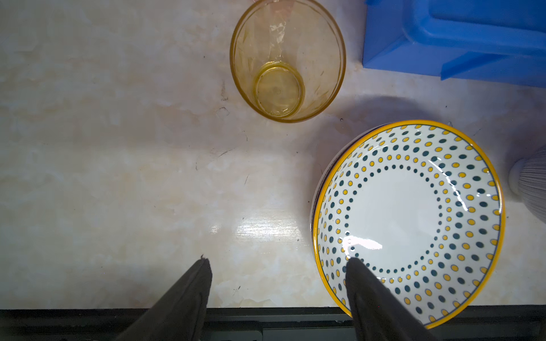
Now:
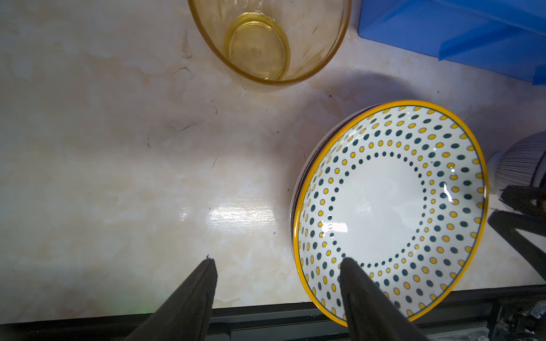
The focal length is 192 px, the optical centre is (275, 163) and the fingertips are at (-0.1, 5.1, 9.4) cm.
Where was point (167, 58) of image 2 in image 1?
[209, 102]
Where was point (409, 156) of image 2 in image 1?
[418, 167]
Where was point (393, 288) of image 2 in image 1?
[414, 294]
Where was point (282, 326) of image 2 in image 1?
[309, 329]
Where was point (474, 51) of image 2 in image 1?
[473, 71]
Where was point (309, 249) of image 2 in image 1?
[329, 253]
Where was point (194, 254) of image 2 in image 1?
[230, 257]
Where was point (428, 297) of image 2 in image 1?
[451, 303]
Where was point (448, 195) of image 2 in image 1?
[463, 203]
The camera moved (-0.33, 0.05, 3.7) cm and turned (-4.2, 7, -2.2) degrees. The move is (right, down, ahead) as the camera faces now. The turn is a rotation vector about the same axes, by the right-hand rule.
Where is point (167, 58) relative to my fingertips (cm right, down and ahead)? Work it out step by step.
Match in image 1: (209, 102)
Lens distortion: small, but non-square pixels can throw off triangulation
Depth by eye ~ 16.9 cm
Right of the camera ~ -9.6 cm
Down from the camera ~ -8.7 cm
Offset = (right, down, depth) - fingertips = (-9.6, -8.7, 16.9) - (-0.1, 5.1, 9.4) = (-9.5, -13.8, 7.5) cm
Between the fingers? no
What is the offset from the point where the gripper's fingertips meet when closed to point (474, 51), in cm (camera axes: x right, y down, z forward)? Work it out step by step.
Match in image 1: (473, 71)
Lens distortion: small
Without the rotation = (473, 71) rotated by (4.2, -7, 2.2) degrees = (439, 71)
Parallax in x = 439 - 474 = -35 px
Pixels from centre = 439 - 275 = 164 px
Depth = (focal length * move right - pixels from centre * move ahead) / parallax = (192 * (-0.33) - 164 * 3.7) / (-35) = (-63.36 - 606.8) / (-35) = -670.16 / (-35) = 19.1 cm
Right of the camera ~ 19.9 cm
Down from the camera ~ -10.5 cm
Offset = (right, down, depth) - fingertips = (19.9, -10.5, 19.1) - (-0.1, 5.1, 9.4) = (20.0, -15.6, 9.7) cm
Between the fingers? no
